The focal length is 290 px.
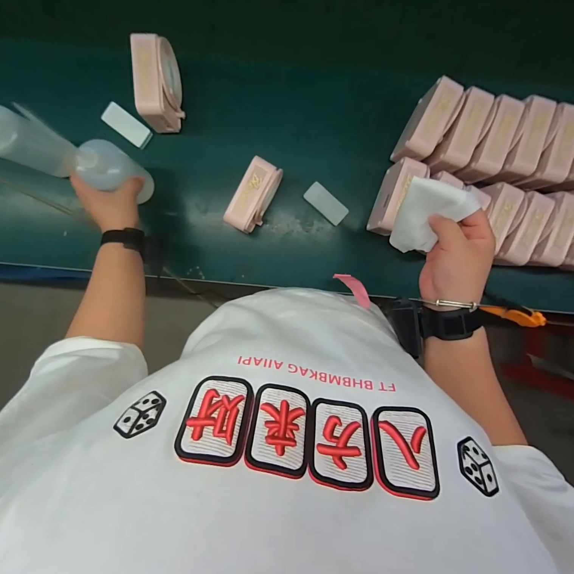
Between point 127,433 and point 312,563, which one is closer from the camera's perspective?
point 312,563

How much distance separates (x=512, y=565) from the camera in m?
0.161

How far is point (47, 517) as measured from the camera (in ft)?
0.487

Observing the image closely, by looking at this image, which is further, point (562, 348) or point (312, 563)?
point (562, 348)

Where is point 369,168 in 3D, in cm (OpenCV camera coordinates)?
(18.8, -26.8, 66.3)

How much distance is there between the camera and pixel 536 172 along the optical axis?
0.505 meters

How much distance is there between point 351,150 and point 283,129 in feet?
0.546

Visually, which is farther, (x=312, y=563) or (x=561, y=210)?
(x=561, y=210)

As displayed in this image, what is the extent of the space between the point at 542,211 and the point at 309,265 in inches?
16.43

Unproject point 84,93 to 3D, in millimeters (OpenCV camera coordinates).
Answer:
(-435, -415, 629)

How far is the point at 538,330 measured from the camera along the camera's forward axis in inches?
45.39

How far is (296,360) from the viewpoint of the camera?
0.761ft

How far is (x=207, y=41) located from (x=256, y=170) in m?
0.322

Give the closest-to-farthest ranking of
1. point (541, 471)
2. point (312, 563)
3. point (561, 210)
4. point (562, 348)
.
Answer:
point (312, 563) → point (541, 471) → point (561, 210) → point (562, 348)

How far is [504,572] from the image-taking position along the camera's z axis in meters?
0.158

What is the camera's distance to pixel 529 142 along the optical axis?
49.1cm

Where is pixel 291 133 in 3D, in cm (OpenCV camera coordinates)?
(1.0, -36.2, 68.9)

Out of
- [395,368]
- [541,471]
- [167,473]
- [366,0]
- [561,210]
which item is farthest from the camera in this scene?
[366,0]

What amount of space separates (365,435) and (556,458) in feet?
6.031

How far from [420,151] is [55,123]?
0.741 metres

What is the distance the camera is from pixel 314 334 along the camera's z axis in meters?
0.281

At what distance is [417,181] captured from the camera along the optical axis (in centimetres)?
33.4

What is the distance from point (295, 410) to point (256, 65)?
70.9 centimetres
